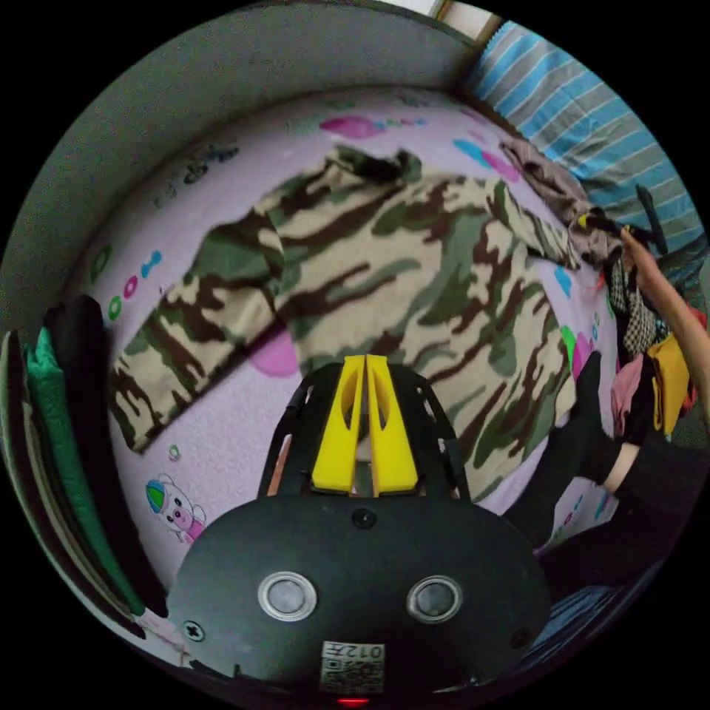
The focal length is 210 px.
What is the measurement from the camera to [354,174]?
0.231 meters

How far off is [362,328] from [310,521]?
0.644 feet

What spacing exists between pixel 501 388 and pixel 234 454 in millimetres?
349

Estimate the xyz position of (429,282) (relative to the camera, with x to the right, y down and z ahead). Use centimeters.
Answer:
(9.0, -10.0, 24.4)

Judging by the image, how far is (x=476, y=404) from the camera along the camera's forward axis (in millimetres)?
238

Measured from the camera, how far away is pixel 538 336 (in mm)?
263

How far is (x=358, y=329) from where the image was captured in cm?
22.3

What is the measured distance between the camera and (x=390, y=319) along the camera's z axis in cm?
23.1

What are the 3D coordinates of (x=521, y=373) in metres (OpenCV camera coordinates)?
(0.243, 0.017, 0.252)

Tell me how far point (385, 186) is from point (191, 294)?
305 millimetres

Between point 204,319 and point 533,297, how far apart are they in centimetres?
47.6

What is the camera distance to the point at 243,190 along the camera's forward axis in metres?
0.228

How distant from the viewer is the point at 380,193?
0.800 feet

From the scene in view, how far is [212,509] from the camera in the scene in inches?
7.45

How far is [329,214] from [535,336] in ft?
1.169

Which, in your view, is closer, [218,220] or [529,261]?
[218,220]

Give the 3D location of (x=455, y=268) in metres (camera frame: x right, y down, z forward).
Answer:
(0.133, -0.128, 0.251)

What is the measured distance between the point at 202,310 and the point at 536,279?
0.503 metres

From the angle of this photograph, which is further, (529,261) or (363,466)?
(529,261)

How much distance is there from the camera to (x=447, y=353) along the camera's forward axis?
239 millimetres
